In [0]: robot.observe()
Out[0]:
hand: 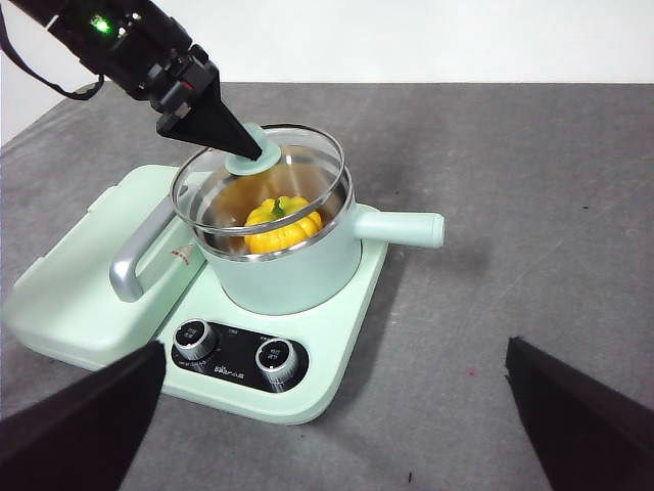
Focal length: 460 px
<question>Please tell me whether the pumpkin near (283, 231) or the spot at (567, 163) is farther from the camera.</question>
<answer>The spot at (567, 163).</answer>
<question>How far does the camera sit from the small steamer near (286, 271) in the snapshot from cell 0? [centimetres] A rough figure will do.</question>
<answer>40cm.</answer>
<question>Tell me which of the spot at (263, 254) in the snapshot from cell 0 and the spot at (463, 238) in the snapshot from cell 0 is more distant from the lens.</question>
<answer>The spot at (463, 238) in the snapshot from cell 0.</answer>
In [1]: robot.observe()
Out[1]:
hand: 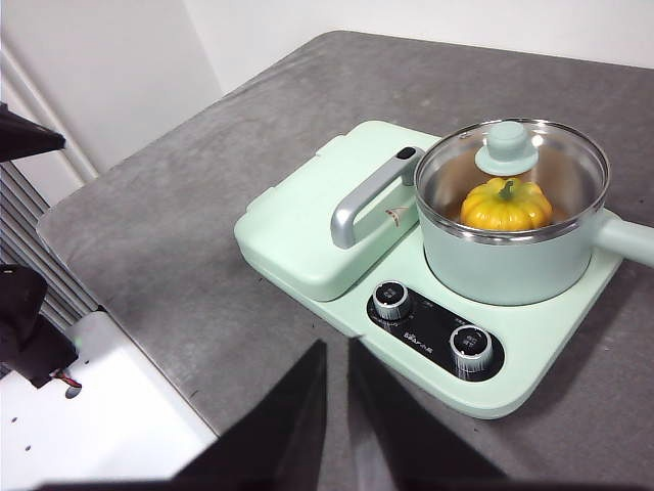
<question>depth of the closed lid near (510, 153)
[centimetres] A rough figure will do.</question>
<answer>37cm.</answer>
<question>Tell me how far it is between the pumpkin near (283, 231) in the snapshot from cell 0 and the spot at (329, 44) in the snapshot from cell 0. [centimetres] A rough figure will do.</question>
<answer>55cm.</answer>
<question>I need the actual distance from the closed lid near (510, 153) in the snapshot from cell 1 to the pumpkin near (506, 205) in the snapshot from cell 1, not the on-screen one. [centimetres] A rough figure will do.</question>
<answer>7cm.</answer>
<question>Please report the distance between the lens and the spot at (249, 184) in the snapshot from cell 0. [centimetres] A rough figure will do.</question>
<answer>46cm.</answer>
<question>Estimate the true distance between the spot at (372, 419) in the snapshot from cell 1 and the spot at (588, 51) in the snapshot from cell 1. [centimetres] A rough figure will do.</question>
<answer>86cm.</answer>
